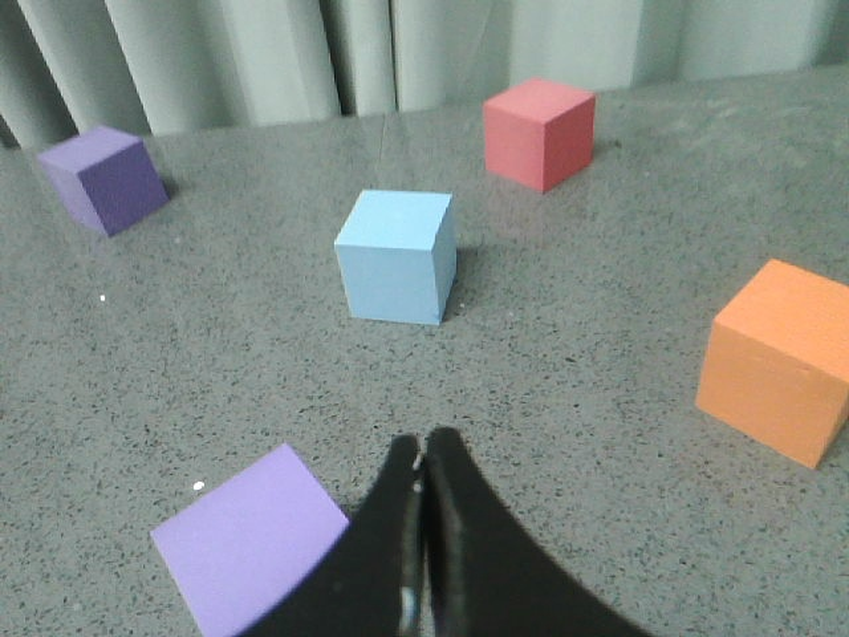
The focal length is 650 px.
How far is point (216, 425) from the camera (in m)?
0.367
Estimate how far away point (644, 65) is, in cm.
64.3
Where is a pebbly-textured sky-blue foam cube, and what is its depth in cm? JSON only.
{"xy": [395, 244], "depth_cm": 37.7}
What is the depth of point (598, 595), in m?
0.276
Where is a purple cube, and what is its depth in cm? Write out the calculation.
Pixel: (101, 171)
Edge pixels: (82, 134), (128, 225)
Size in the image = √((128 − 82)² + (225 − 134)²) = 102 px
Actual size ≈ 8.2 cm
Distance = focal length × actual size / size in the image = 650 × 8.2 / 102 = 52.3 cm
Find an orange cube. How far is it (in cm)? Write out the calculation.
Pixel: (776, 358)
Edge pixels: (748, 434), (825, 279)
Size in the image = √((825 − 748)² + (434 − 279)²) = 173 px
Actual size ≈ 8.2 cm
Distance = focal length × actual size / size in the image = 650 × 8.2 / 173 = 30.8 cm
